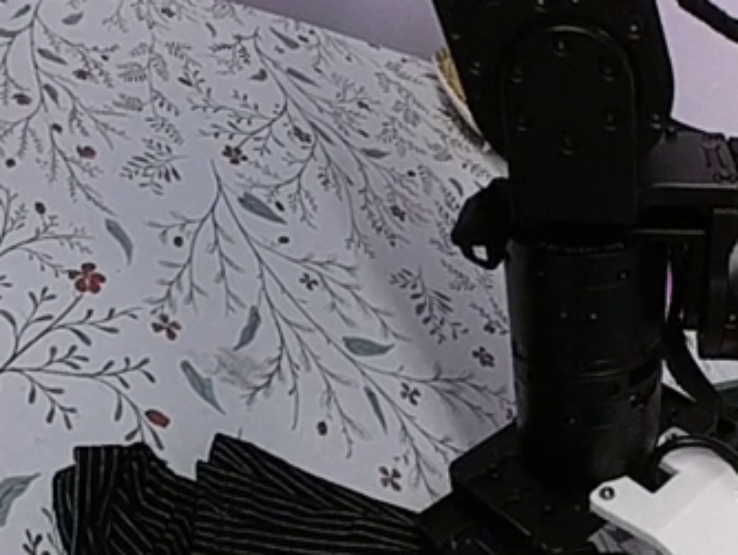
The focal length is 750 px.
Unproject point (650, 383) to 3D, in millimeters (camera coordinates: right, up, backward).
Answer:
(98, -36, -248)

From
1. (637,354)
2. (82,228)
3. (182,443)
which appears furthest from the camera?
(82,228)

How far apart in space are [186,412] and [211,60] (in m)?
0.322

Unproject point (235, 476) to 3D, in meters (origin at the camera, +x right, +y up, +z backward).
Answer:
(-0.055, -0.082, -0.300)

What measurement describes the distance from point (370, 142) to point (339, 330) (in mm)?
222

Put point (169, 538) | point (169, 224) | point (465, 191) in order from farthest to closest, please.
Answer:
point (465, 191) > point (169, 224) > point (169, 538)

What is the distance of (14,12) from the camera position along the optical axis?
470 mm

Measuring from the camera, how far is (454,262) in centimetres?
53.3

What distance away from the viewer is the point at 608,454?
259mm

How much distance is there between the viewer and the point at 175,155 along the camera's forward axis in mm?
451

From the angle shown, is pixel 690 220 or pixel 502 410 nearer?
pixel 690 220

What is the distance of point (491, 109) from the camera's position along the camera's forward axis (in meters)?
0.204

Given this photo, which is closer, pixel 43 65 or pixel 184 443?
pixel 184 443

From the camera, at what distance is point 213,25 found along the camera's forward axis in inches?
23.50

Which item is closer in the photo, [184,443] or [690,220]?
[690,220]

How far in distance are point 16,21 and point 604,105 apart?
1.411ft

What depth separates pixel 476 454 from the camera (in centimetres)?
30.2

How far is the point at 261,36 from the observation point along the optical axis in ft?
2.060

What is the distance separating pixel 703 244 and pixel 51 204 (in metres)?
0.309

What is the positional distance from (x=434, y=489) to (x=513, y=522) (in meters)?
0.107

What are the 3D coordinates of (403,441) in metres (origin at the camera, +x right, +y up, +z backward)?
(0.018, -0.085, -0.385)

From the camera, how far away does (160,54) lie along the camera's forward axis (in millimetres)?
525

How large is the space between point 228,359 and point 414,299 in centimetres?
15.2
